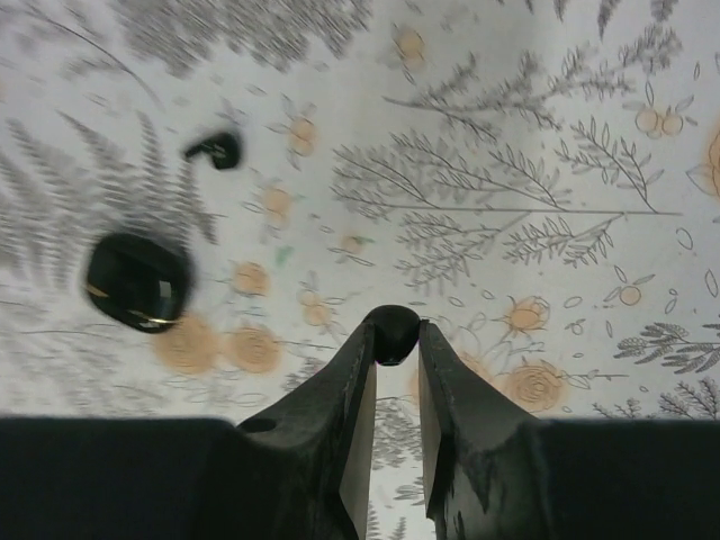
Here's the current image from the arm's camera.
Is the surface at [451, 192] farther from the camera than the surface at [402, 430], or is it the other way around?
the surface at [402, 430]
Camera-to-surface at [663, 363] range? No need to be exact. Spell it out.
nine inches
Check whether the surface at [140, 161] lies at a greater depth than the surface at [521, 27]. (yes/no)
yes
